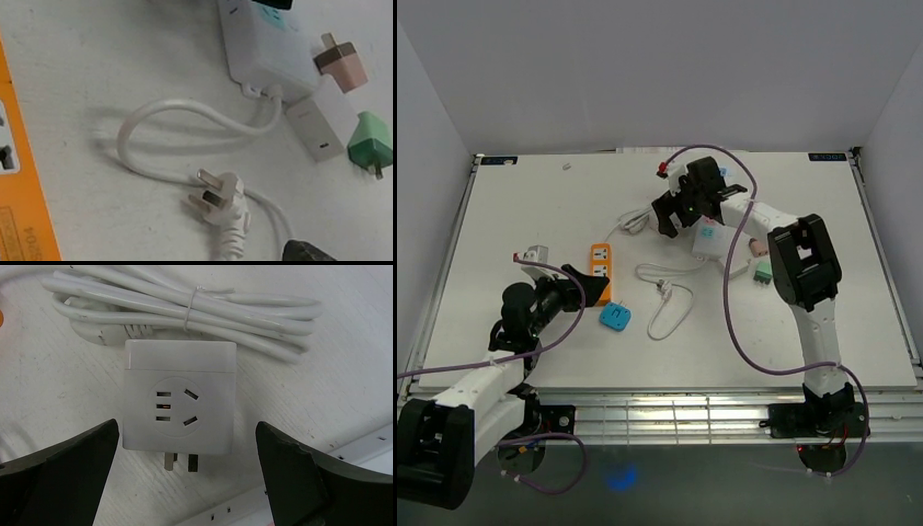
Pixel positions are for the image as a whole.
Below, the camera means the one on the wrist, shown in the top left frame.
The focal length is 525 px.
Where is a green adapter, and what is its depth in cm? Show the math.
Position in the image: (371, 141)
Opposite edges: (360, 166), (384, 123)
Span in pixels = √((384 − 360)² + (166 − 123)²) = 49 px
True span ≈ 4.9 cm
Distance from the camera = focal length × true span ÷ span in pixels = 525 × 4.9 ÷ 49 = 52.5 cm
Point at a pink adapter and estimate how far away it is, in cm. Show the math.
Position in the image: (340, 65)
Opposite edges: (325, 50), (365, 82)
Span in pixels = √((365 − 325)² + (82 − 50)²) = 51 px
True span ≈ 5.1 cm
Distance from the camera = focal length × true span ÷ span in pixels = 525 × 5.1 ÷ 51 = 52.5 cm
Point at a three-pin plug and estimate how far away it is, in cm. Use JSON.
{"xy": [220, 197], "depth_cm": 31.3}
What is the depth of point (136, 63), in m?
0.337
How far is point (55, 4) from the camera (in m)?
0.306
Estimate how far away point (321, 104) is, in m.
0.428
